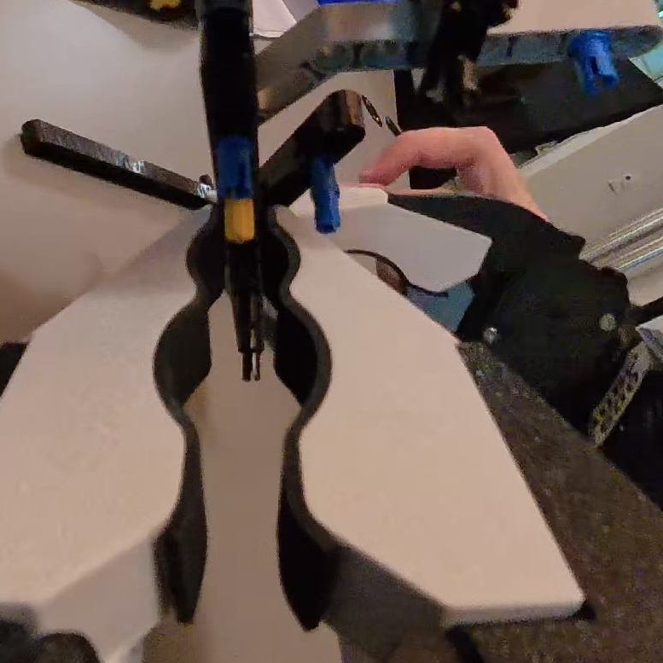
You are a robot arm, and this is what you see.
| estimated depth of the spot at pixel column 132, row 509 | 2.8 in. |
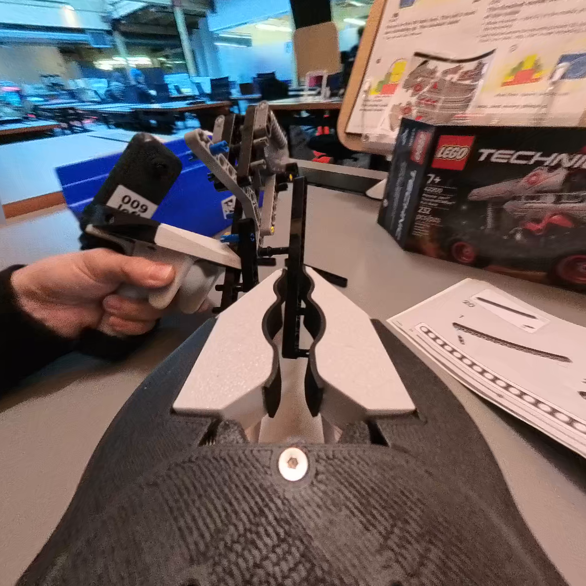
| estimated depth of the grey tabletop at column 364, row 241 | 14.0 in. |
